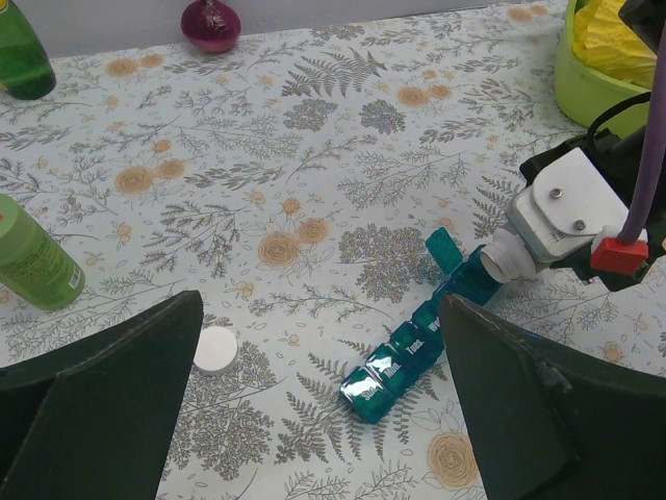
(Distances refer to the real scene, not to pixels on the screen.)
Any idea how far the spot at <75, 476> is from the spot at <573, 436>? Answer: 9.2 cm
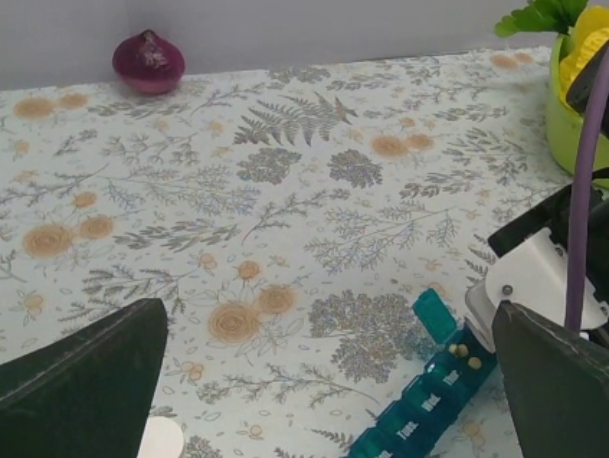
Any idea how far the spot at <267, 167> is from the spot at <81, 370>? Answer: 49.4 cm
